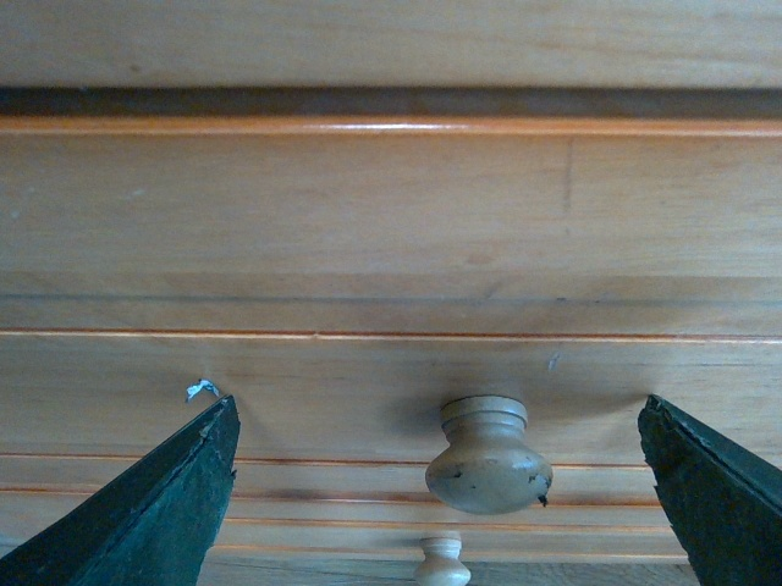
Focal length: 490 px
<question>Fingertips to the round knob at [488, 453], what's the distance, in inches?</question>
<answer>0.6 inches</answer>
